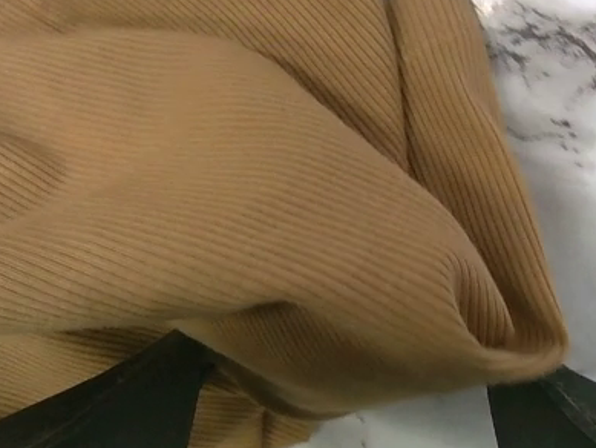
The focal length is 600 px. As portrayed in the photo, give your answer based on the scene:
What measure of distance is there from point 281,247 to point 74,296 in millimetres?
36

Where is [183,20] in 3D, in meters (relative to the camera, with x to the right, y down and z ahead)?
(-0.024, -0.043, 0.135)

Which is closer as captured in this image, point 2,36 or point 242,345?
point 242,345

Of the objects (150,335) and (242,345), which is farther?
(150,335)

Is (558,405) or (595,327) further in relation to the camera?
(595,327)

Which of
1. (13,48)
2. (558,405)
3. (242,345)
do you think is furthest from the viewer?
(13,48)

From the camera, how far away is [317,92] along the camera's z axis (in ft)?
0.41

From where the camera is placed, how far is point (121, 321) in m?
0.11

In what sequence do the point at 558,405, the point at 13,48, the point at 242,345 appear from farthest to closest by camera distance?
the point at 13,48 > the point at 242,345 > the point at 558,405

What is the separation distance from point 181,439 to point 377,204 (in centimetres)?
7.4

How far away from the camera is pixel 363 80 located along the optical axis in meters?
0.12

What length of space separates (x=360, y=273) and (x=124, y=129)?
2.19 inches

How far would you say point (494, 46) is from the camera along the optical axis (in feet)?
0.42

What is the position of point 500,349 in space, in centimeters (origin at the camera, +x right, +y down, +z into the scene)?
(3.8, 2.3, 10.8)

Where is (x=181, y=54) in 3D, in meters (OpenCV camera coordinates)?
(-0.023, -0.033, 0.124)

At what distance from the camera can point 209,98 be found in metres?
0.12

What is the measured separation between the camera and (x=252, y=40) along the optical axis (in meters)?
0.13

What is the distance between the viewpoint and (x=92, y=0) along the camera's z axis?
14.2 centimetres

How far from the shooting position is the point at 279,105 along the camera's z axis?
4.39 inches

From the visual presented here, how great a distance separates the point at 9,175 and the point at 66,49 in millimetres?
30

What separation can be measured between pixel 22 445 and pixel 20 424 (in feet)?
0.04

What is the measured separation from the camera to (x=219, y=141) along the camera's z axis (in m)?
0.11

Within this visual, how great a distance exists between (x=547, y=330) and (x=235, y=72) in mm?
78
